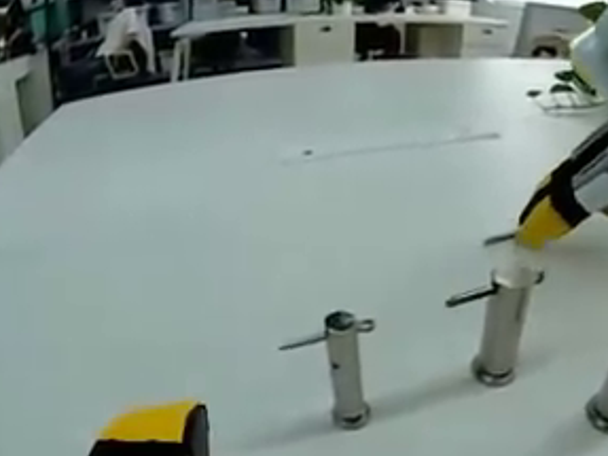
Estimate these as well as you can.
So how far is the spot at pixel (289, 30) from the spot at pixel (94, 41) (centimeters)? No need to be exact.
Just about 282cm.
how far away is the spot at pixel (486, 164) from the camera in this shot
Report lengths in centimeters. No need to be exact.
I'd estimate 46cm.
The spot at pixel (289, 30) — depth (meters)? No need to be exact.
That's 2.90m.
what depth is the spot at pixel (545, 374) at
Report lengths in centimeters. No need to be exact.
21cm, roughly.
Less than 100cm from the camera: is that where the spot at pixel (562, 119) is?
yep
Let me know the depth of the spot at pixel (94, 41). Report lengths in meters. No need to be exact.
4.35m.
